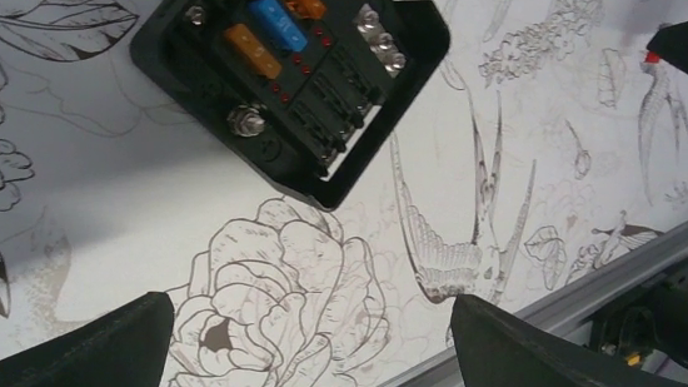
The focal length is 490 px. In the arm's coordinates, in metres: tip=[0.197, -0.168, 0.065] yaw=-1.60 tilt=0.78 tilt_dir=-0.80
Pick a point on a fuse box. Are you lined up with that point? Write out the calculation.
Fuse box: pixel (282, 41)
Spot straight below the gripper: (213, 246)
Gap right in the image ≈ 0.015 m
Gap up in the image ≈ 0.074 m
Image right, in the arm's axes = (cos(yaw), sin(yaw)) = (cos(-1.60), sin(-1.60)) = (-0.029, -1.000)
Image up, in the arm's axes = (-sin(yaw), cos(yaw)) = (1.000, -0.029)
Move = gap right × image right + gap up × image up = 0.015 × (-0.029, -1.000) + 0.074 × (1.000, -0.029) = (0.074, -0.017) m
New position = tip + move = (0.197, -0.168) + (0.074, -0.017) = (0.271, -0.185) m
Length of the move = √(0.074² + (-0.017)²) = 0.076 m
Lined up (within 0.02 m)? 0.076 ≥ 0.02, so no
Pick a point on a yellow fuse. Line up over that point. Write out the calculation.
Yellow fuse: pixel (240, 35)
Spot straight below the gripper: (213, 246)
Gap right in the image ≈ -0.001 m
Gap up in the image ≈ 0.076 m
Image right, in the arm's axes = (cos(yaw), sin(yaw)) = (cos(-1.60), sin(-1.60)) = (-0.029, -1.000)
Image up, in the arm's axes = (-sin(yaw), cos(yaw)) = (1.000, -0.029)
Move = gap right × image right + gap up × image up = -0.001 × (-0.029, -1.000) + 0.076 × (1.000, -0.029) = (0.076, -0.001) m
New position = tip + move = (0.197, -0.168) + (0.076, -0.001) = (0.273, -0.169) m
Length of the move = √(0.076² + (-0.001)²) = 0.076 m
Lined up already (within 0.02 m)? 0.076 ≥ 0.02, so no
